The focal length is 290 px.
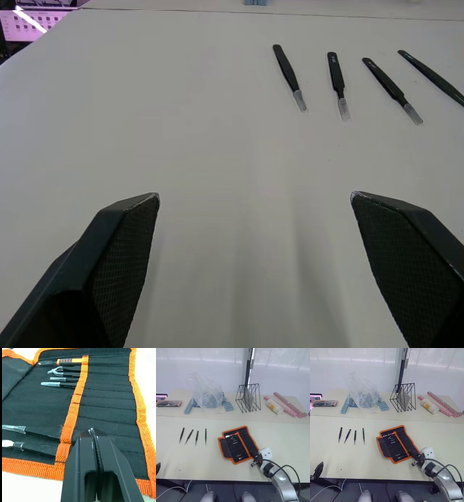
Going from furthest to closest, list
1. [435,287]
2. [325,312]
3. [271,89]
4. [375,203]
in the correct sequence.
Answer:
[271,89] → [325,312] → [375,203] → [435,287]

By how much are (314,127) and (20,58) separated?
301 mm

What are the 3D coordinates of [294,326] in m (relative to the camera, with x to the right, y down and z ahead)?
(0.026, 0.064, 0.118)

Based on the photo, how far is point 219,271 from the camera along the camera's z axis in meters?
0.132

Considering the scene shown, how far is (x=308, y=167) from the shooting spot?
0.583 ft

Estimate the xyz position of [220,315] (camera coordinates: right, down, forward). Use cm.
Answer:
(-0.5, 6.0, 12.0)

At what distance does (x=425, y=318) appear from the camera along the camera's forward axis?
6.5 centimetres

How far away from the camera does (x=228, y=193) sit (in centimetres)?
16.4

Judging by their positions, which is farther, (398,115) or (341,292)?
(398,115)

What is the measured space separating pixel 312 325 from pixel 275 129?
0.416ft

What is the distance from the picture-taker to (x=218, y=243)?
0.142 metres

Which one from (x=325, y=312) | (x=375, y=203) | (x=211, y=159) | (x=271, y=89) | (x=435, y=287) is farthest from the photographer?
(x=271, y=89)

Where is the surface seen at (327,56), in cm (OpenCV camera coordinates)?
(9.2, -11.2, 27.3)

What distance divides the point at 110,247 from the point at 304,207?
0.380 feet

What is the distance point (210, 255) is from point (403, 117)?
0.582 feet

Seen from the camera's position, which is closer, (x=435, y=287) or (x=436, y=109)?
(x=435, y=287)

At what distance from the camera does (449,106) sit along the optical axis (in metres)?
0.220

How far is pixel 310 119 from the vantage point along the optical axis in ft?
0.692

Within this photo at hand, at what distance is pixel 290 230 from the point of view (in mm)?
148

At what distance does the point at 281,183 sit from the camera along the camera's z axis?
0.555 ft

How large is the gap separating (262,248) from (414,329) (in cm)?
7.8

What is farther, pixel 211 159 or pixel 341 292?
pixel 211 159
